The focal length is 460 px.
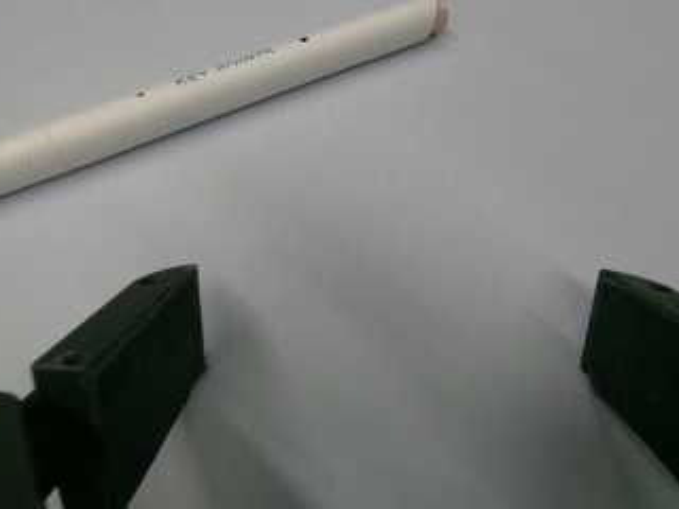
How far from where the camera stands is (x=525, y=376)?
0.100m

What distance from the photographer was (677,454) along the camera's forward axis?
0.065 meters

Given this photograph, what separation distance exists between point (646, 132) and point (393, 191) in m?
0.078

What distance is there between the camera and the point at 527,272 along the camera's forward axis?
4.39 inches

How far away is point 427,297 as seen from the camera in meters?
0.109

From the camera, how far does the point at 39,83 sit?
0.462ft

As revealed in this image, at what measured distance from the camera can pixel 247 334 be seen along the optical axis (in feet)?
0.343

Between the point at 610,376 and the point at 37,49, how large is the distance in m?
0.182

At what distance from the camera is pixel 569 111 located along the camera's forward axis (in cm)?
13.6

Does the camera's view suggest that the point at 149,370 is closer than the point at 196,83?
Yes

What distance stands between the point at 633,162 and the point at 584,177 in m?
0.016

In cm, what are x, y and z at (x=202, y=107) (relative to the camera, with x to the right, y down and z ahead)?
(-3.8, -4.1, 12.7)

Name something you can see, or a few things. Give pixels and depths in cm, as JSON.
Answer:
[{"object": "pen", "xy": [187, 100], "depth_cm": 12.5}]

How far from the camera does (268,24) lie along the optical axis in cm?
15.3

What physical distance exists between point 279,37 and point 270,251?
0.079 m

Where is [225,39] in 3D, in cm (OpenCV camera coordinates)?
(-3.7, -7.0, 15.0)

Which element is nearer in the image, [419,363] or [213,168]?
[419,363]

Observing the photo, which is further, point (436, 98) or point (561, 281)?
point (436, 98)
